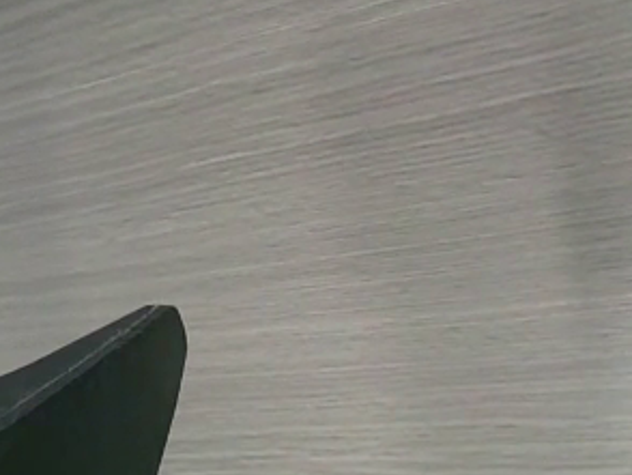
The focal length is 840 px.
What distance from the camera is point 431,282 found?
356 millimetres

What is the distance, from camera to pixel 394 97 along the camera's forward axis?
36.0 cm

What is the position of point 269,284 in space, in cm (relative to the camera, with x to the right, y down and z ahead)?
(-2.0, 2.2, 39.9)

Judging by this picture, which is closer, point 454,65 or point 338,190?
point 454,65

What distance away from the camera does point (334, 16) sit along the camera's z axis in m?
0.372

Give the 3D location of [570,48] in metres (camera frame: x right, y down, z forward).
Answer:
(0.100, -0.074, 0.318)

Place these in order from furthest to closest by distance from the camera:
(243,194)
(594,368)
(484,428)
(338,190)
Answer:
(243,194) > (338,190) > (484,428) > (594,368)

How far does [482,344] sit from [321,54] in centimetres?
14.6

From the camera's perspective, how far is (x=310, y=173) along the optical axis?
384mm

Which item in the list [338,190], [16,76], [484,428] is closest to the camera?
[484,428]

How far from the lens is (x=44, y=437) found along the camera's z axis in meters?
0.102

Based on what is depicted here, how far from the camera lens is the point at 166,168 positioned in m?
0.427

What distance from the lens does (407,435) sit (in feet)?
1.206

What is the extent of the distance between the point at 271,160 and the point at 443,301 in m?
0.105

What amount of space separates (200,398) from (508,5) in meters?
0.237

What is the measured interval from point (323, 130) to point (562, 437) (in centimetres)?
16.7

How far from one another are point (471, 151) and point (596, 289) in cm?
7.6

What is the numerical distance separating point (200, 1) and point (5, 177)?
0.158 m

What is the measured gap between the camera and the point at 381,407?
1.224 feet

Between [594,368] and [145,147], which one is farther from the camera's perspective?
[145,147]

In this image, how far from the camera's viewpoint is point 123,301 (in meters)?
0.447

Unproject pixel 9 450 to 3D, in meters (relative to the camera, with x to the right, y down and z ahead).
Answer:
(-0.032, 0.022, 0.094)
